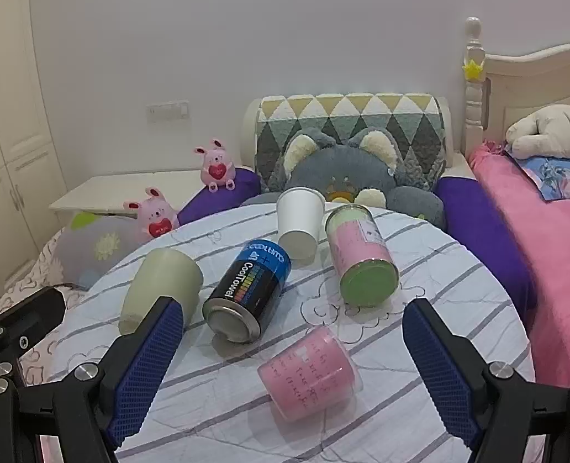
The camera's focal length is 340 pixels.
Q: How far off is point x=184, y=73 from whoever took this picture?
A: About 1302 mm from the camera.
Q: How far are point x=232, y=282 and point x=235, y=85 from each other?
A: About 1158 mm, straight-line.
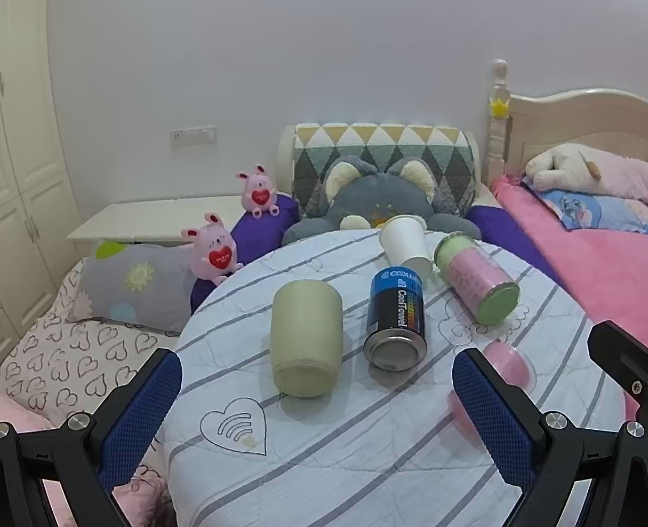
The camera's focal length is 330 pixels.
Q: How far off is point x=285, y=324 from whoever took this picture?
A: About 307 mm from the camera.
Q: How far are point x=551, y=111 and point x=402, y=360 from each other?
A: About 1315 mm, straight-line.
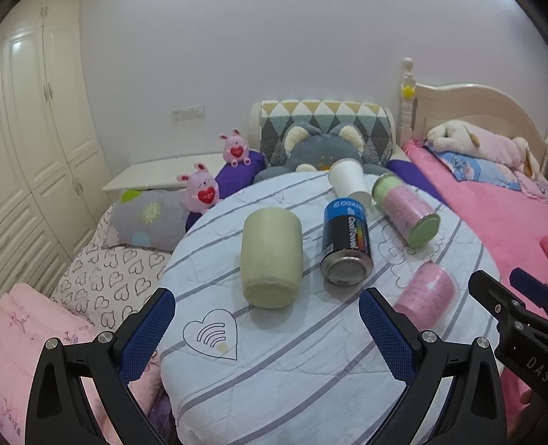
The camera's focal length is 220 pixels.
Q: How far off is point x=112, y=240 from whoever took this picture?
A: About 970 mm from the camera.
Q: How far are point x=398, y=159 and point x=144, y=242 from each other?
A: About 1281 mm, straight-line.
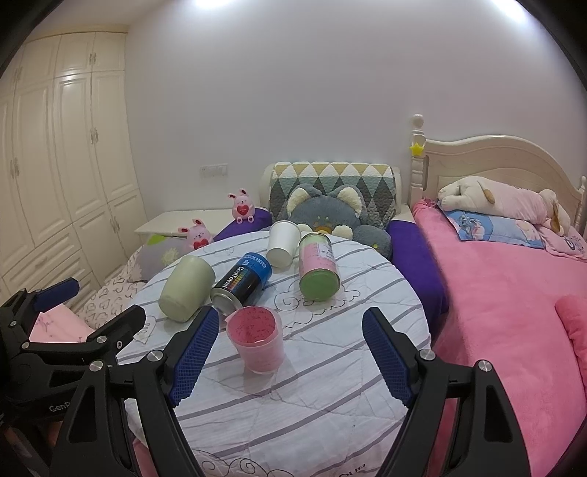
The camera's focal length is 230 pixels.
Q: How far off is point x=465, y=323 from whoever took this picture?
A: About 436 mm from the camera.
Q: How far are point x=412, y=356 and point x=122, y=246 from each other?
A: About 2217 mm, straight-line.
